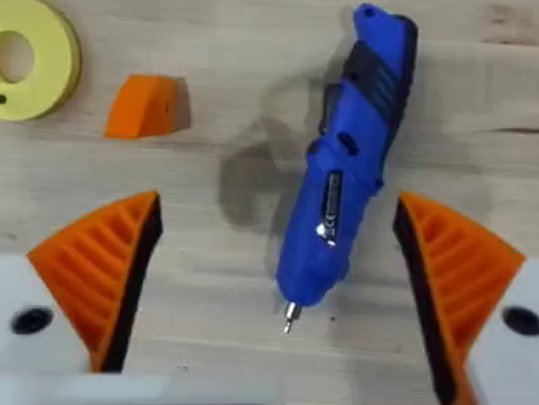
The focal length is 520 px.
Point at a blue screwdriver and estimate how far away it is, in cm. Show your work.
Position in the image: (365, 99)
Edges: (304, 305), (389, 15)
Apparent size = sqrt((389 - 304)^2 + (305 - 15)^2) = 302 px
Physical size ≈ 19.9 cm
Depth = focal length * physical size / apparent size = 520 * 19.9 / 302 = 34.3 cm
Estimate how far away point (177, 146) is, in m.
0.39
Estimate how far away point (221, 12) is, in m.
0.37
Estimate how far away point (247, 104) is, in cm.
37.8
